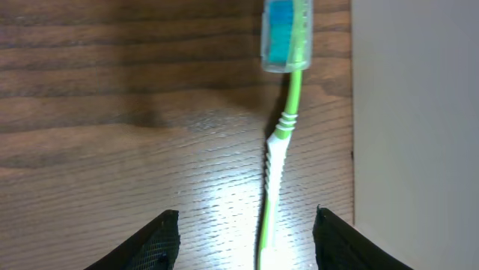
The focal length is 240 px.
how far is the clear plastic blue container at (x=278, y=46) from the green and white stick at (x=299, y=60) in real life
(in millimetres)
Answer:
Around 12 millimeters
